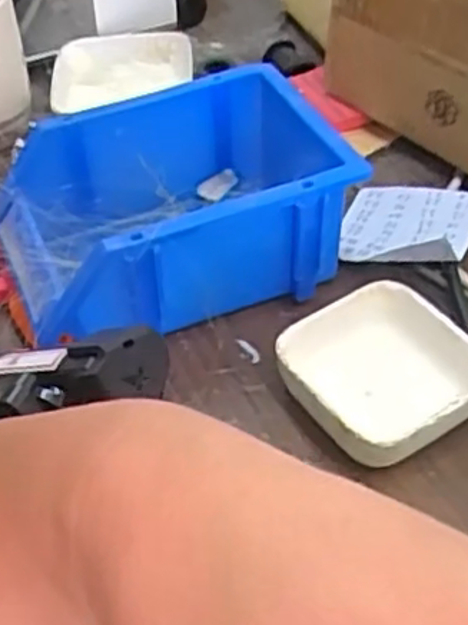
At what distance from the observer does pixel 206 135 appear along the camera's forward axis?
517 mm

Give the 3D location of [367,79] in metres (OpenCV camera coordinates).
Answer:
(0.085, -0.150, 0.565)

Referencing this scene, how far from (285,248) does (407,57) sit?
15.9cm

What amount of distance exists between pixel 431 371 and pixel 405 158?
0.648ft

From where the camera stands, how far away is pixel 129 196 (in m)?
0.51

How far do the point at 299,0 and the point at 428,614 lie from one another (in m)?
0.63

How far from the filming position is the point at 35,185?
0.49 meters

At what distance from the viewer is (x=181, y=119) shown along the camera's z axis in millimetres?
507

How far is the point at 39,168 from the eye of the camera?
48.8 cm

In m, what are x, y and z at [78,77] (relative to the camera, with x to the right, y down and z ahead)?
(-0.117, -0.176, 0.645)

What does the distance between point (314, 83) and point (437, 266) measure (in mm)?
208

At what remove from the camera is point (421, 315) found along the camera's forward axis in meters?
0.44

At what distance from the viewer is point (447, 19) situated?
1.621ft

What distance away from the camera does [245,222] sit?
0.42 meters

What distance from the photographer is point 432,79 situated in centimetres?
51.9

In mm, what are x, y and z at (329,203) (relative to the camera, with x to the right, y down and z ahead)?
(48, -55, 439)
